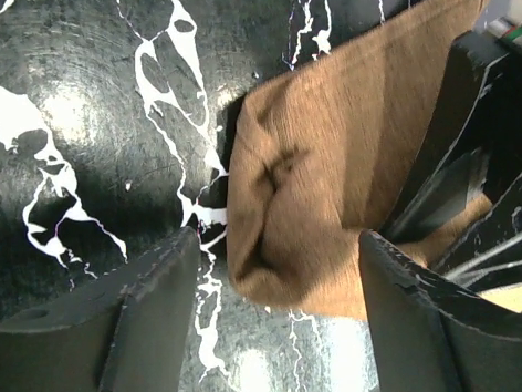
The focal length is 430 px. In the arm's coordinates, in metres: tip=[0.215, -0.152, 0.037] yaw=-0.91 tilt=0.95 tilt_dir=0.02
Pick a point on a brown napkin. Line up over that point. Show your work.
Brown napkin: pixel (331, 133)
Spot straight below the gripper: (241, 226)
Gap right in the picture ~ 0.052 m
Gap up in the picture ~ 0.034 m
Picture right, in the arm's axes = (cos(yaw), sin(yaw)) = (cos(-0.91), sin(-0.91)) = (0.614, -0.790)
Picture up, in the arm's axes = (-sin(yaw), cos(yaw)) = (0.790, 0.614)
Move = gap right * picture right + gap up * picture up = 0.052 * (0.614, -0.790) + 0.034 * (0.790, 0.614) = (0.059, -0.020) m
New position = tip + move = (0.215, -0.152) + (0.059, -0.020) = (0.274, -0.172) m
Length of the move = sqrt(0.059**2 + (-0.020)**2) = 0.062 m
Lined up to begin with (within 0.02 m)? 0.062 >= 0.02, so no
